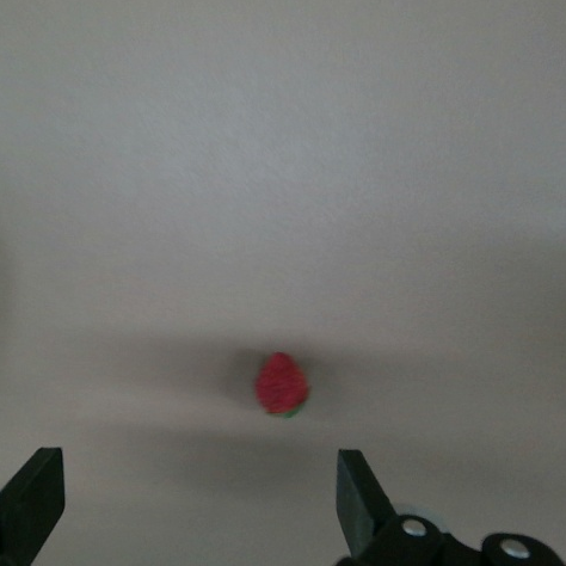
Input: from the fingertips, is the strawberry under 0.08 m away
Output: no
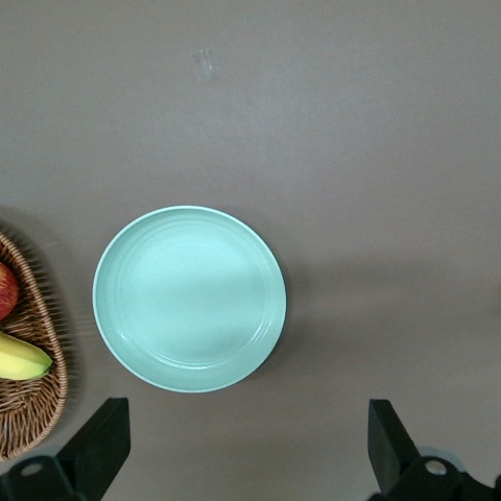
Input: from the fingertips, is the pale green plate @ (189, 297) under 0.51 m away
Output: yes
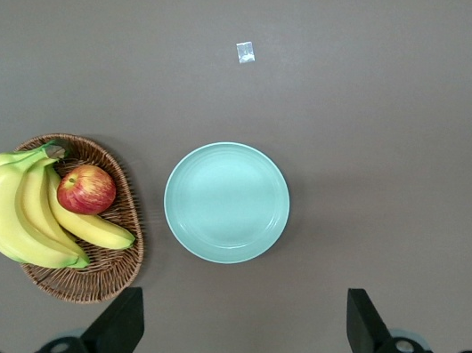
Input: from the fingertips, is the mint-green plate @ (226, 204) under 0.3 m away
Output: no
